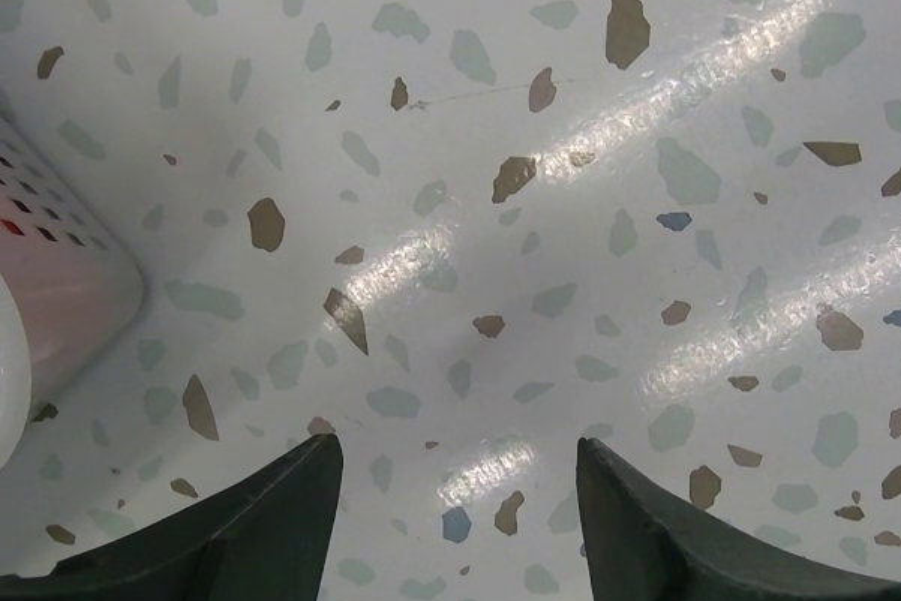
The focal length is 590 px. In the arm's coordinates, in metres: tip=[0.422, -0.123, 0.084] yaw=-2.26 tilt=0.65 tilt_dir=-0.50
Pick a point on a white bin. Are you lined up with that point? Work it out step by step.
White bin: pixel (59, 285)
Going straight down, the gripper lands at: (491, 376)
Error right in the picture ≈ -0.115 m
Error up in the picture ≈ 0.037 m
Picture right, in the arm's axes = (cos(yaw), sin(yaw)) = (cos(-2.26), sin(-2.26)) = (-0.636, -0.772)
Picture up, in the arm's axes = (-sin(yaw), cos(yaw)) = (0.772, -0.636)
Move = error right × picture right + error up × picture up = -0.115 × (-0.636, -0.772) + 0.037 × (0.772, -0.636) = (0.102, 0.065) m
Target = tip + move = (0.422, -0.123) + (0.102, 0.065) = (0.524, -0.058) m
Distance to move = √(0.102² + 0.065²) = 0.121 m
Lined up (within 0.02 m)? 0.121 ≥ 0.02, so no
